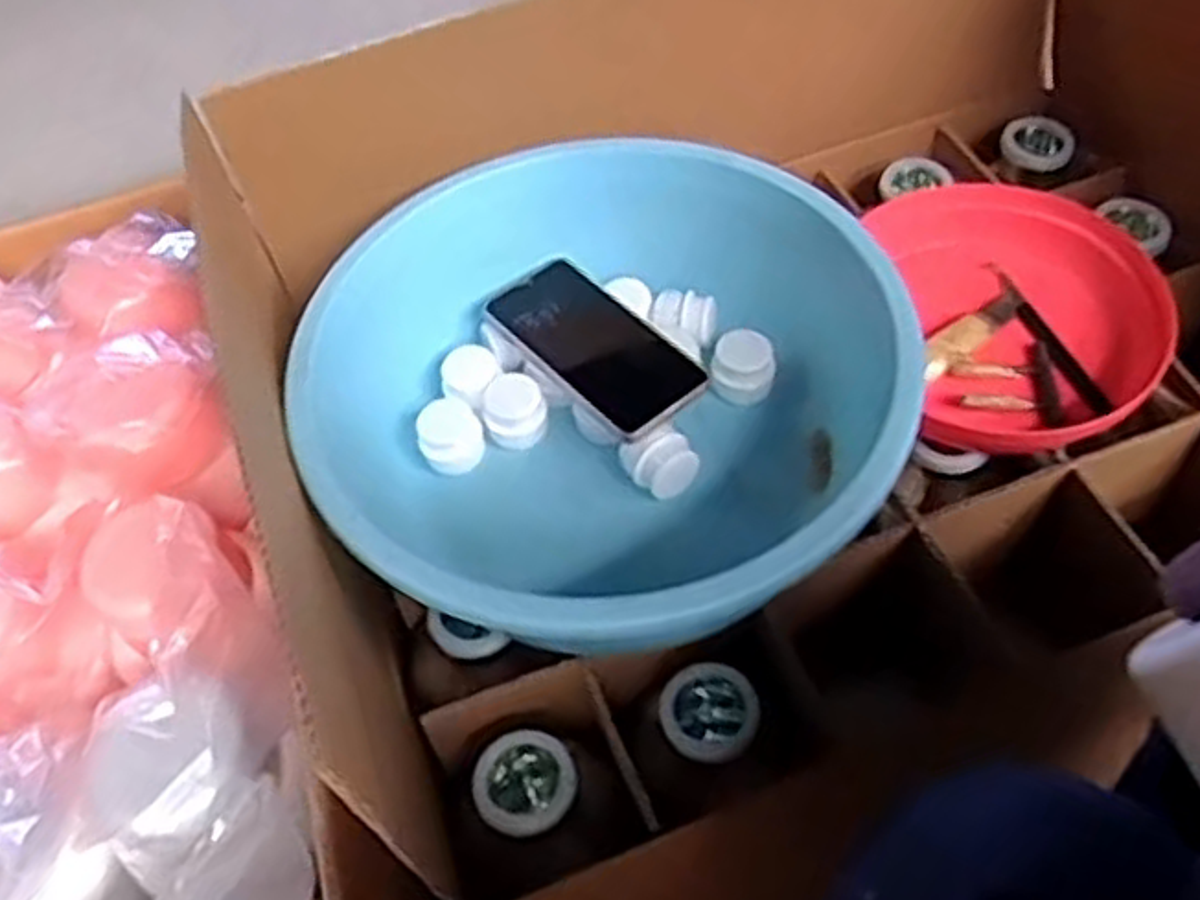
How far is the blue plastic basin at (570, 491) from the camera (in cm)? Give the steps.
Endpoints: (283, 393), (926, 393)
Actual size ≈ 40.5 cm
Size in pixels = 926 - 283 = 643 px
Focal length ≈ 1100 px
Depth = focal length × actual size / size in pixels = 1100 × 40.5 / 643 = 69.3 cm
